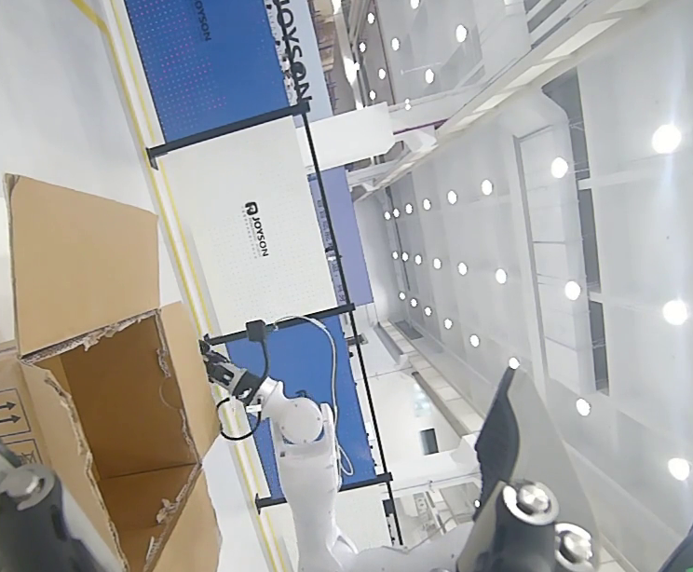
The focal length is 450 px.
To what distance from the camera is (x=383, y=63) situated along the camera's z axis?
8.122m

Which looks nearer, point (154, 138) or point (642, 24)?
point (154, 138)

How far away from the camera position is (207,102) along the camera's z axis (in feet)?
10.237

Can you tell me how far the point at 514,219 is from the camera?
245.67 inches

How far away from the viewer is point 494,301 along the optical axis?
713.0 cm

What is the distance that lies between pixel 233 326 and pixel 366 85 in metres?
6.251

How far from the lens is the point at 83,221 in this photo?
356 mm

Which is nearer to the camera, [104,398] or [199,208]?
[104,398]

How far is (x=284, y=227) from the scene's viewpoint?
322.4 centimetres

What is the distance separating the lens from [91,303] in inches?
14.62

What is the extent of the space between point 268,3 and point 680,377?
4820 millimetres

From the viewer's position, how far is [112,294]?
41.4 cm

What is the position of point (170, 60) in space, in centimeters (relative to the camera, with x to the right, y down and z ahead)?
(-117.8, -151.9, 308.0)

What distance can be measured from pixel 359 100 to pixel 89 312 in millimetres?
8236

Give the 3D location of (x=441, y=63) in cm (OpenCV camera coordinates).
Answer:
(131.0, -307.3, 685.9)

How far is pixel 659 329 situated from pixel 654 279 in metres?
0.498

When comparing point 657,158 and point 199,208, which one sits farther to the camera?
point 657,158

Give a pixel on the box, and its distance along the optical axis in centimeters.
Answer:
[110,406], 56.6 centimeters
